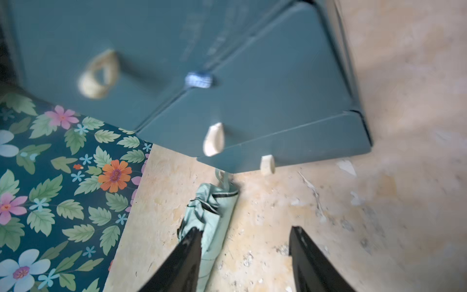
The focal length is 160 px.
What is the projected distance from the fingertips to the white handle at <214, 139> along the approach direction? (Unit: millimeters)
46mm
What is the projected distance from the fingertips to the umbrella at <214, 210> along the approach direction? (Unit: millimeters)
90mm
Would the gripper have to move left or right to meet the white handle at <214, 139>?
Left
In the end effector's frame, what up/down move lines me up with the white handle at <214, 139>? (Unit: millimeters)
Up: 37mm
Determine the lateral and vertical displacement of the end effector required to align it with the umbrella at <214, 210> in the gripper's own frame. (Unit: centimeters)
Left: 3.3cm, down: 8.0cm
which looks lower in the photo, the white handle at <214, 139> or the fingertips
The fingertips
